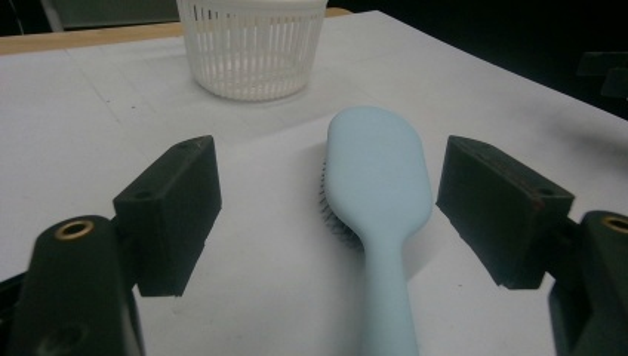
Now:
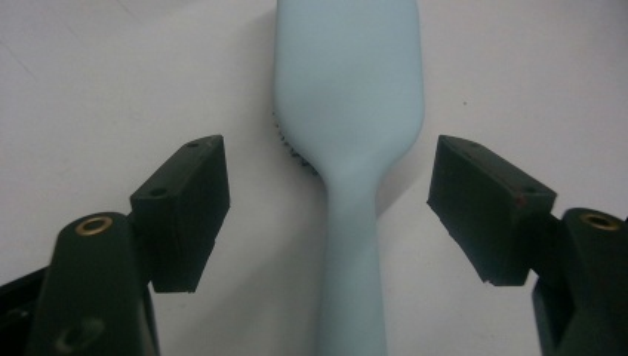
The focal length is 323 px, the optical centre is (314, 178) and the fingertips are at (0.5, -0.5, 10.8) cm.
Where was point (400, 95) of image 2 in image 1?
[414, 187]
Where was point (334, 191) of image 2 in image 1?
[370, 244]
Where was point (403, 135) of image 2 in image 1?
[419, 213]
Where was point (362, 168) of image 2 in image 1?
[390, 229]
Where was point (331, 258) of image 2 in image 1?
[369, 293]
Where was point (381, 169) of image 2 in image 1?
[404, 233]
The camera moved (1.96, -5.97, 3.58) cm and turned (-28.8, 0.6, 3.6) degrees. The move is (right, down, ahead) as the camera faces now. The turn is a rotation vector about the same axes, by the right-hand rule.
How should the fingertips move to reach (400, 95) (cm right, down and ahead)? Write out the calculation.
Match in image 1: (414, 187)
Lens distortion: small
Without the rotation = (414, 187) rotated by (28.8, -0.6, -3.6) degrees = (418, 5)
Disparity in y = 5 − 95 = -90 px
Pixels from centre = 5 − 178 = -173 px
Depth = (focal length × move down − pixels from centre × move ahead) ÷ disparity = (323 × (-5.97) − (-173) × 3.58) ÷ (-90) = (-1928.31 − (-619.34)) ÷ (-90) = -1308.97 ÷ (-90) = 14.5 cm
Right of the camera = (x − centre x) × depth ÷ focal length = (400 − 314) × 14.5 ÷ 323 = 3.9 cm
Down from the camera = (y − centre y) × depth ÷ focal length = (95 − 178) × 14.5 ÷ 323 = -3.7 cm
From the fingertips = (right, down, depth) − fingertips = (3.9, -3.7, 14.5) − (0.5, -0.5, 10.8) = (3.4, -3.2, 3.7) cm
If I closed now, would that point be between the fingertips? no
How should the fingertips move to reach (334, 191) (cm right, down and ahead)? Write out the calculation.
Match in image 1: (370, 244)
Lens distortion: small
Without the rotation = (370, 244) rotated by (28.8, -0.6, -3.6) degrees = (367, 74)
Disparity in y = 74 − 191 = -117 px
Pixels from centre = 74 − 178 = -104 px
Depth = (focal length × move down − pixels from centre × move ahead) ÷ disparity = (323 × (-5.97) − (-104) × 3.58) ÷ (-117) = (-1928.31 − (-372.32)) ÷ (-117) = -1555.99 ÷ (-117) = 13.3 cm
Right of the camera = (x − centre x) × depth ÷ focal length = (334 − 314) × 13.3 ÷ 323 = 0.8 cm
Down from the camera = (y − centre y) × depth ÷ focal length = (191 − 178) × 13.3 ÷ 323 = 0.5 cm
From the fingertips = (right, down, depth) − fingertips = (0.8, 0.5, 13.3) − (0.5, -0.5, 10.8) = (0.3, 1.0, 2.5) cm
If I closed now, would that point be between the fingertips? no
